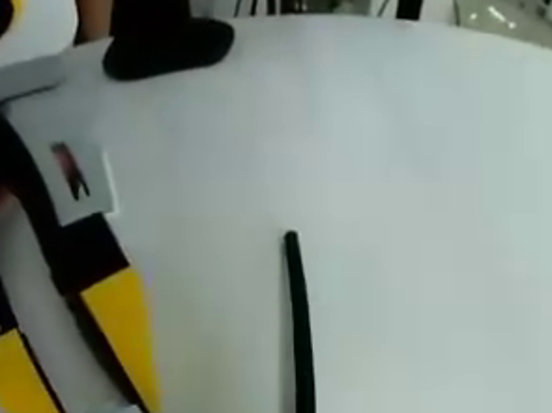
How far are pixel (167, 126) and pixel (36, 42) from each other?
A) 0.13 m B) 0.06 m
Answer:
A)
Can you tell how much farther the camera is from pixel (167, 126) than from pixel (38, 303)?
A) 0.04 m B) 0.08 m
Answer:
B)
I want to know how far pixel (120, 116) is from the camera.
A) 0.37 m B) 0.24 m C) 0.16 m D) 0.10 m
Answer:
B)
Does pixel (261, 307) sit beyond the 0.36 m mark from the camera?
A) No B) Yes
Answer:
A)
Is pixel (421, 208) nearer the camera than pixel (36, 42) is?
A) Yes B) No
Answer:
B)
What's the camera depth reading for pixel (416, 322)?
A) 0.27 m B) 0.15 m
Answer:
B)
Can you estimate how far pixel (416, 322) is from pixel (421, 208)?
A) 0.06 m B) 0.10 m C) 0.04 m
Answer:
A)
